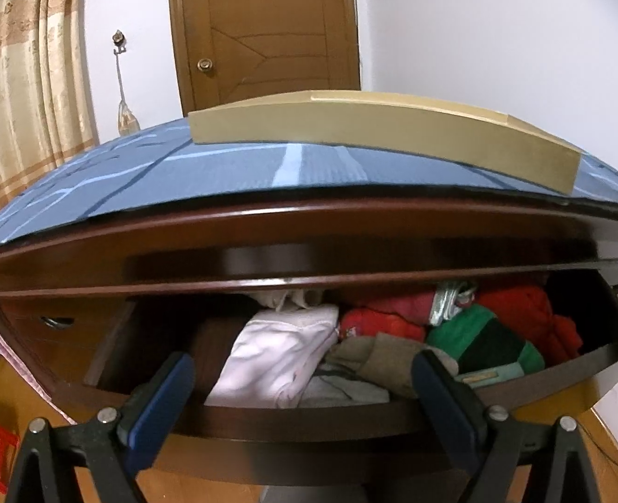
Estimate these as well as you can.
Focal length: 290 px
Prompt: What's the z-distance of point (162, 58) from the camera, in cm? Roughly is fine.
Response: 96 cm.

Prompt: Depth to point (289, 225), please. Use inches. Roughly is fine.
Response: The depth is 4 in.

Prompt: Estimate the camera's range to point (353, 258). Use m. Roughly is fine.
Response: 0.11 m from the camera.

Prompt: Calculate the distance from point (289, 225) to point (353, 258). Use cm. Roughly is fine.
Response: About 3 cm, straight-line.

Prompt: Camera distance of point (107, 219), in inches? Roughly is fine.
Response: Somewhere near 4 in.

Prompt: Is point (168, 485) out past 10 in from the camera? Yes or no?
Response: yes

